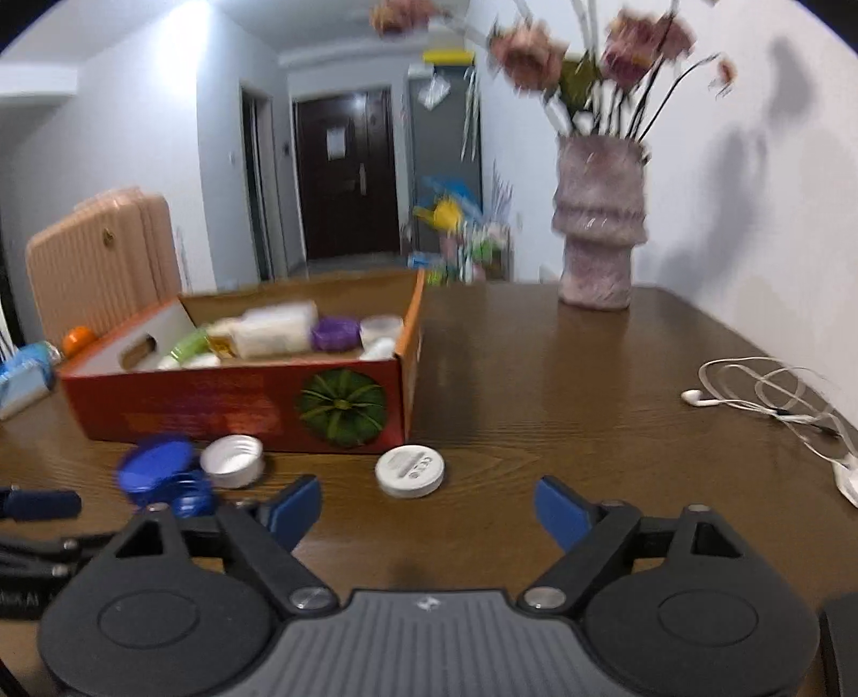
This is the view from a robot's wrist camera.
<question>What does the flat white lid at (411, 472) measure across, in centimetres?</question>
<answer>Roughly 4.2 cm.</answer>
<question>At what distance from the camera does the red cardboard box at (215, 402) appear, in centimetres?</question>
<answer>Roughly 24.4 cm.</answer>
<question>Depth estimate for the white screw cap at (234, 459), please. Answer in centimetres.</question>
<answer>Roughly 23.5 cm.</answer>
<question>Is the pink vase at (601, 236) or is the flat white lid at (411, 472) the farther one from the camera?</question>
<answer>The pink vase.</answer>
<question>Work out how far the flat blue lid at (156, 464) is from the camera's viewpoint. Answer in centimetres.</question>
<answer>Roughly 23.2 cm.</answer>
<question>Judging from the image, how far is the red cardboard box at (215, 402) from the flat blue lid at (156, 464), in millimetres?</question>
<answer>Roughly 67 mm.</answer>
